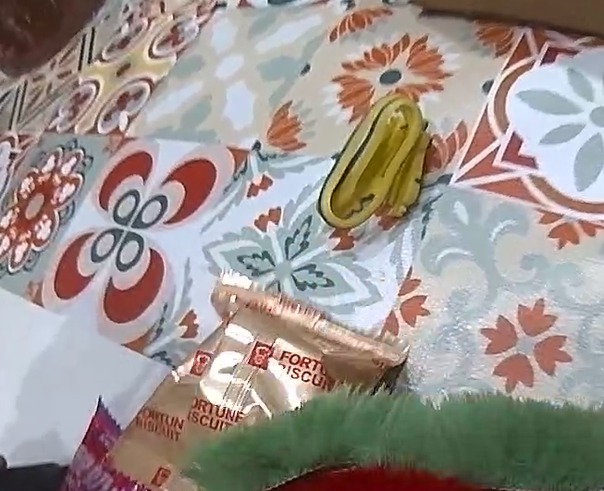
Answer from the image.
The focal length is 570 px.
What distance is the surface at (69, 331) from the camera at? 25.0 cm
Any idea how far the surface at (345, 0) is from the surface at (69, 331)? 21.3 cm
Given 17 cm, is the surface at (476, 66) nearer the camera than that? No
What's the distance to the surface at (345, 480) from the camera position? 7.8 cm
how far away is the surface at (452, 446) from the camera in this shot 7.9 cm
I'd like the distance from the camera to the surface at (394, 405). 8.5 cm
